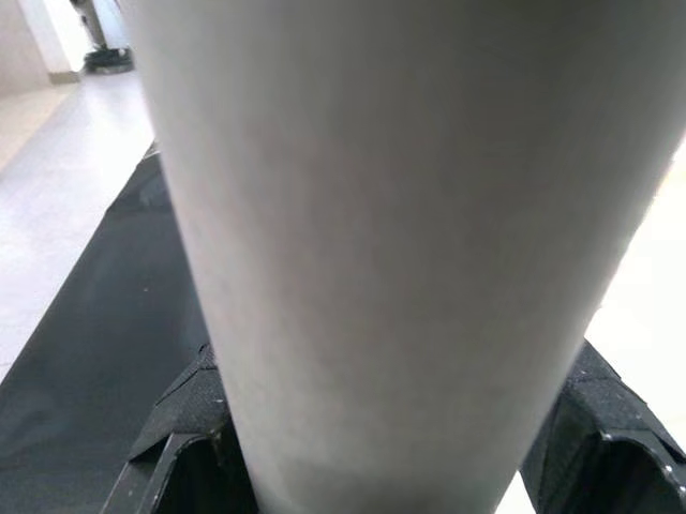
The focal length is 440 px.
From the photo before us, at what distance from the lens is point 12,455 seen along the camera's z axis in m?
0.182

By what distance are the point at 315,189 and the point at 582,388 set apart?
0.052 meters

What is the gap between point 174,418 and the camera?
6.2 centimetres

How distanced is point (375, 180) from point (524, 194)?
1.3 cm

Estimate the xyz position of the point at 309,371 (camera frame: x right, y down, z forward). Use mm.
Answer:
(-4, 14, 51)

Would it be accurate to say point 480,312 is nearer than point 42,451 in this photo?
Yes

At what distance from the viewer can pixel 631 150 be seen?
3.4 cm

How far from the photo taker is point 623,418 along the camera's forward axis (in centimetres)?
6.0

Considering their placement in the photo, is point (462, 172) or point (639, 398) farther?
point (639, 398)

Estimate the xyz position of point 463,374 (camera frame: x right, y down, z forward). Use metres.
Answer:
(0.013, 0.014, 0.048)

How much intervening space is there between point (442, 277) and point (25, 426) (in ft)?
0.747

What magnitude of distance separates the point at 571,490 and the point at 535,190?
0.166ft

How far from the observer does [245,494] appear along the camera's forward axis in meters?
0.066

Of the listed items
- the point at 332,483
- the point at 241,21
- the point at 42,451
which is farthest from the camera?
the point at 42,451

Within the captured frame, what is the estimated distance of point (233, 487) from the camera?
6.3 centimetres

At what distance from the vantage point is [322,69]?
0.032 meters

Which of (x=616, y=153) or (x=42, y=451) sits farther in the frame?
(x=42, y=451)

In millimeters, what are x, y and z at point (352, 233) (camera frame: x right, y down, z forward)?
(1, -2, 39)

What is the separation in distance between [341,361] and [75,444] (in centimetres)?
19.2

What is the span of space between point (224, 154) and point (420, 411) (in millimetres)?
38

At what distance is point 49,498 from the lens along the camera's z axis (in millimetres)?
169

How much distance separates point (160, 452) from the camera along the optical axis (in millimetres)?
60

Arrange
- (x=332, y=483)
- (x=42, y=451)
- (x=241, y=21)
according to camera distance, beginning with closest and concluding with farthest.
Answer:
(x=241, y=21) → (x=332, y=483) → (x=42, y=451)
